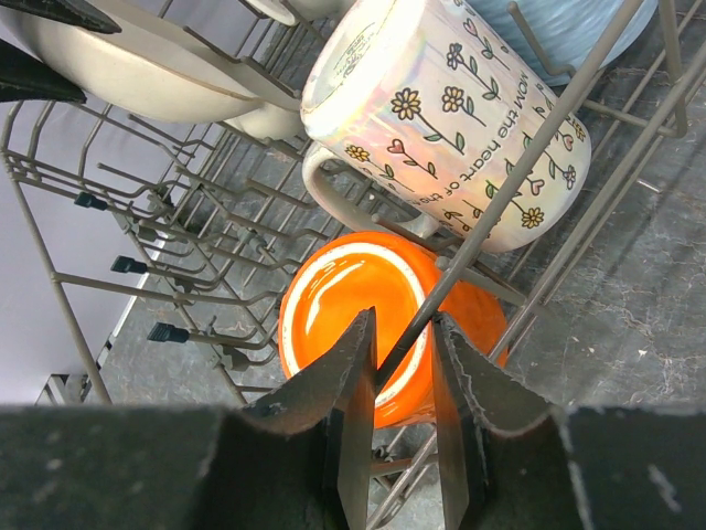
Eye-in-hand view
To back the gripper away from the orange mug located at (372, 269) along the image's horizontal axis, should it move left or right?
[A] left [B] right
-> B
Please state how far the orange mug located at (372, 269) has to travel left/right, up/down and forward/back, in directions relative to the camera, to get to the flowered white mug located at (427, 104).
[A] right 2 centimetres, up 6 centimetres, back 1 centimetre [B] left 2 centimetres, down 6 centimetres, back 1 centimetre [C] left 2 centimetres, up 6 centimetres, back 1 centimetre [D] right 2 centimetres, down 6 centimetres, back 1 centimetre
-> A
